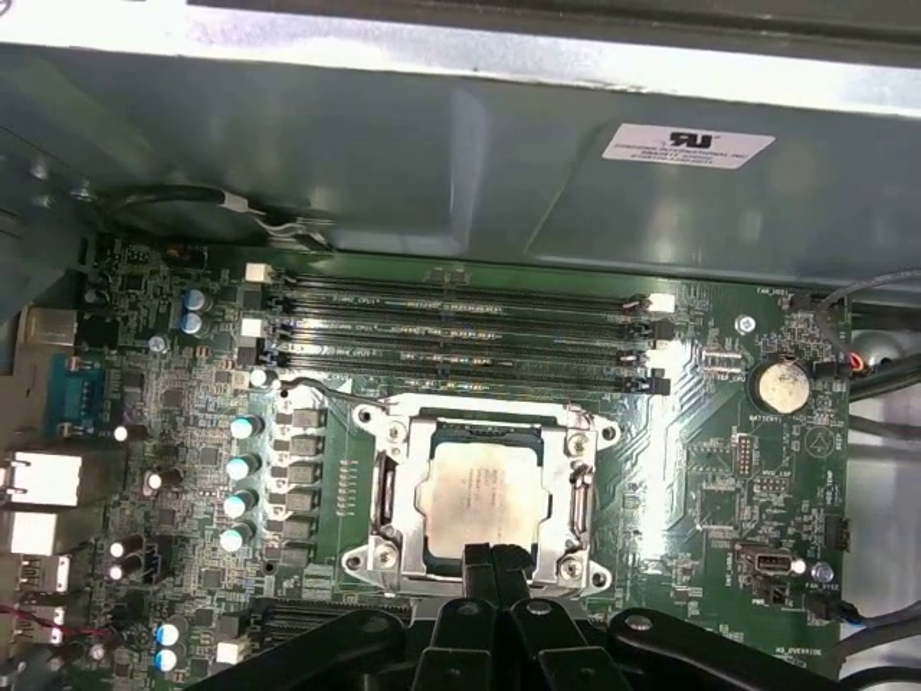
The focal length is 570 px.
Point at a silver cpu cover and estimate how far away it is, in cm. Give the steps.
Location: (491, 471)
Edges: (373, 491), (590, 504)
Apparent span = √((590 - 373)² + (504 - 491)²) = 217 px
Physical span ≈ 8.2 cm
Distance from the camera = focal length · physical span / apparent span = 570 · 8.2 / 217 = 21.5 cm
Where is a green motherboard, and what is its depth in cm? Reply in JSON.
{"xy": [717, 482], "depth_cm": 22.2}
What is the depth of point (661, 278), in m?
0.22
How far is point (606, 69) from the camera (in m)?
0.08
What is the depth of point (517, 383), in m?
0.22
